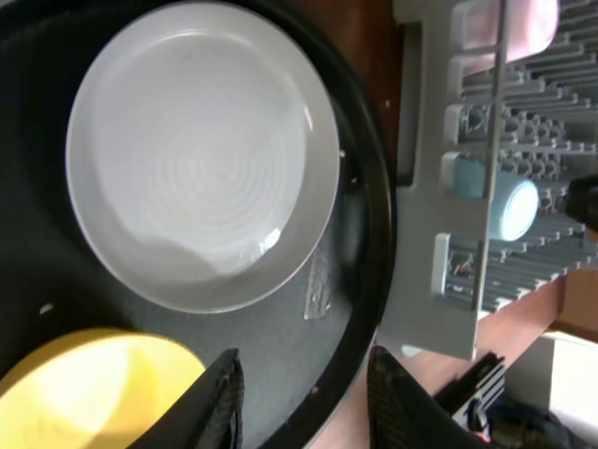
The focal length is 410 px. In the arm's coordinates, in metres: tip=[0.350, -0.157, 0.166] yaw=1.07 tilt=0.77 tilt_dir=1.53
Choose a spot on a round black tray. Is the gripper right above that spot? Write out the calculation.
Round black tray: at (1, 260)
Spot straight below the gripper: (109, 253)
Gap right in the image ~ -0.047 m
Gap up in the image ~ 0.000 m
Image right, in the arm's axes = (cos(yaw), sin(yaw)) = (cos(1.07), sin(1.07)) = (0.480, 0.877)
Image up, in the arm's axes = (-sin(yaw), cos(yaw)) = (-0.877, 0.480)
Move = gap right * image right + gap up * image up = -0.047 * (0.480, 0.877) + 0.000 * (-0.877, 0.480) = (-0.023, -0.041) m
Target = tip + move = (0.350, -0.157) + (-0.023, -0.041) = (0.327, -0.198) m
Distance to move = sqrt((-0.023)**2 + (-0.041)**2) = 0.047 m
Lined up (within 0.02 m)? 0.047 >= 0.02, so no
